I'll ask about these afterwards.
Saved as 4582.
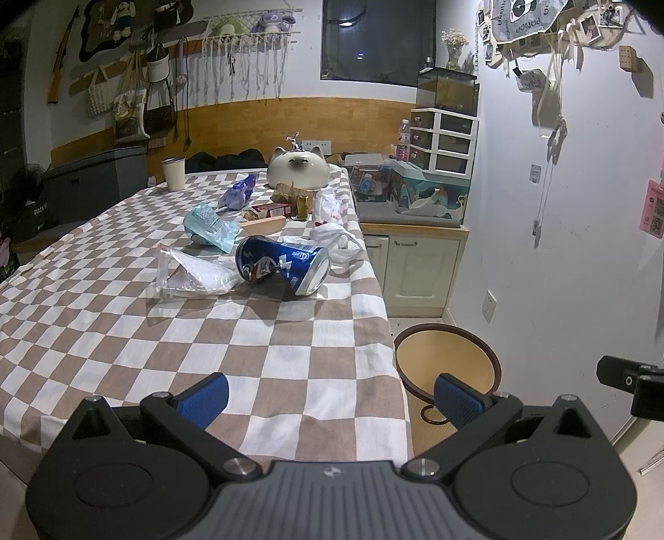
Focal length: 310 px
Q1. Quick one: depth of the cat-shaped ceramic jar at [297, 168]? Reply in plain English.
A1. In camera coordinates, the cat-shaped ceramic jar at [297, 168] has a depth of 81.8 cm.

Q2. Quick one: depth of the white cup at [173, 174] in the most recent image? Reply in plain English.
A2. From the look of it, the white cup at [173, 174] in the most recent image is 87.4 cm from the camera.

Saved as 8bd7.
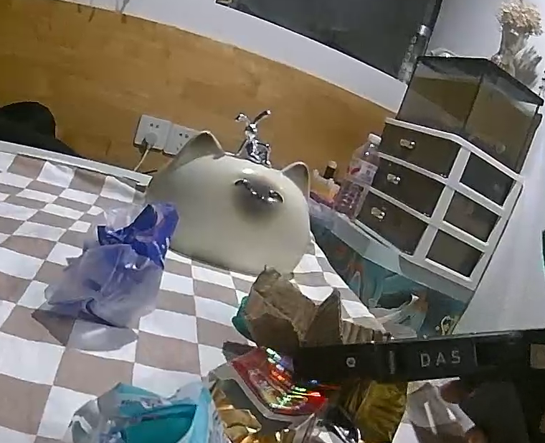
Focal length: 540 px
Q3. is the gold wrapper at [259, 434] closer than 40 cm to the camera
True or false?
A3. true

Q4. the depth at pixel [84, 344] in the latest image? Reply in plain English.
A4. Seen from the camera, pixel [84, 344] in the latest image lies at a depth of 28.0 cm.

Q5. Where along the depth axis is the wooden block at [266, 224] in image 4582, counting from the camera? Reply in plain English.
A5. The photo places the wooden block at [266, 224] in image 4582 at a depth of 52.8 cm.

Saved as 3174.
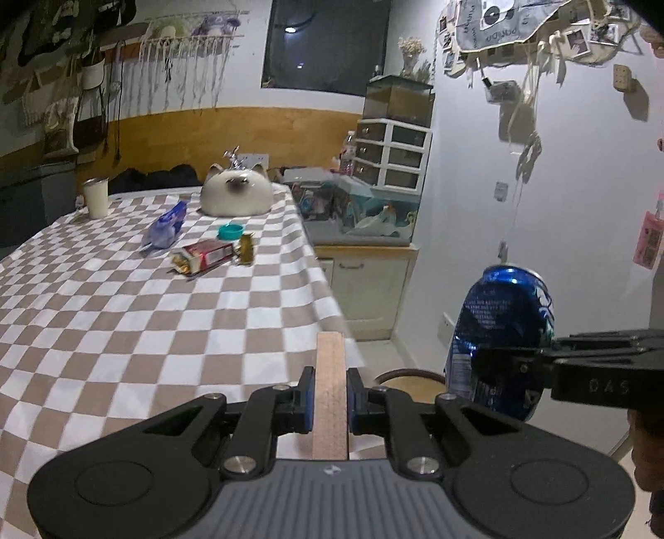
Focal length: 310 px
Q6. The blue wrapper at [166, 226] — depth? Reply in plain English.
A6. The blue wrapper at [166, 226] is at a depth of 45.5 cm.

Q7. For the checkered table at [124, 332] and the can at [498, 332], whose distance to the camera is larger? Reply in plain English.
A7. Of the checkered table at [124, 332] and the can at [498, 332], the one farther from the camera is the checkered table.

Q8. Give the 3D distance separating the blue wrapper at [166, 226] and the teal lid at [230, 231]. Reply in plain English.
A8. The vector from the blue wrapper at [166, 226] to the teal lid at [230, 231] has a length of 14.1 cm.

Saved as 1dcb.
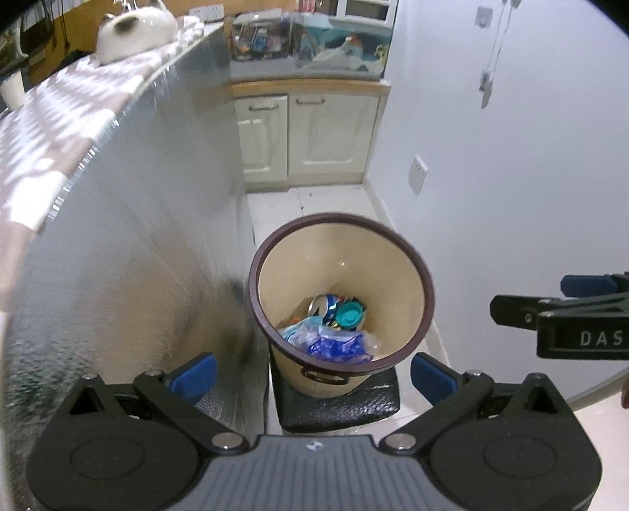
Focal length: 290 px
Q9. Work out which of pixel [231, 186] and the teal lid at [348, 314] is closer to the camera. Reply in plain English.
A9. Depth-wise, of pixel [231, 186] and the teal lid at [348, 314], the nearer is the teal lid at [348, 314].

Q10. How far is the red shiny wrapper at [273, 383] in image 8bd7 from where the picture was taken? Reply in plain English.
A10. From where the picture was taken, the red shiny wrapper at [273, 383] in image 8bd7 is about 26.4 cm away.

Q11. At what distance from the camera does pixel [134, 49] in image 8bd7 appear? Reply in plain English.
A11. Pixel [134, 49] in image 8bd7 sits 142.6 cm from the camera.

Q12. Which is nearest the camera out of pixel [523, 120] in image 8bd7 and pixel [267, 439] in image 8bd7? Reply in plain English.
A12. Looking at pixel [523, 120] in image 8bd7 and pixel [267, 439] in image 8bd7, the camera sits closer to pixel [267, 439] in image 8bd7.

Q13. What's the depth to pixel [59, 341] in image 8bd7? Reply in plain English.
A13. The distance between the lens and pixel [59, 341] in image 8bd7 is 27.2 cm.

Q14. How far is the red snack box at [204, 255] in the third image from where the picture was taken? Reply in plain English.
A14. The red snack box at [204, 255] in the third image is at a depth of 40.9 cm.

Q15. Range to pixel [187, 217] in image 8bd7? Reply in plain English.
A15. Relative to the camera, pixel [187, 217] in image 8bd7 sits at a depth of 51.7 cm.

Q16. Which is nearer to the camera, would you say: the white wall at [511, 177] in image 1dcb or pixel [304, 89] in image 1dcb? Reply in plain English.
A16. The nearer to the camera, of the white wall at [511, 177] in image 1dcb and pixel [304, 89] in image 1dcb, is the white wall at [511, 177] in image 1dcb.

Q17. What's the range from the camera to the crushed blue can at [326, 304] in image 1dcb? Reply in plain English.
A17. The scene depth at the crushed blue can at [326, 304] in image 1dcb is 54.0 cm.

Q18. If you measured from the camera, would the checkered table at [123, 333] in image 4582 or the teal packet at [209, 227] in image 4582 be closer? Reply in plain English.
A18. Checking the checkered table at [123, 333] in image 4582 against the teal packet at [209, 227] in image 4582, the one with less depth is the checkered table.

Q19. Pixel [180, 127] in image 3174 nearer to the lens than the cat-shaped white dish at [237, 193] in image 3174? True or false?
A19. false

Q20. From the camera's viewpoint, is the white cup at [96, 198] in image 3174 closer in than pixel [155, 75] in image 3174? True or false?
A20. true

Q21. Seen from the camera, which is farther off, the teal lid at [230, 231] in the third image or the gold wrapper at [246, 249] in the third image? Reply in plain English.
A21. In terms of distance to the camera, between the teal lid at [230, 231] in the third image and the gold wrapper at [246, 249] in the third image the larger belongs to the teal lid.

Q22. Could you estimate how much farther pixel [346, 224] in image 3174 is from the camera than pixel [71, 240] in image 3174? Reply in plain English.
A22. The offset in depth of pixel [346, 224] in image 3174 relative to pixel [71, 240] in image 3174 is 77.9 cm.

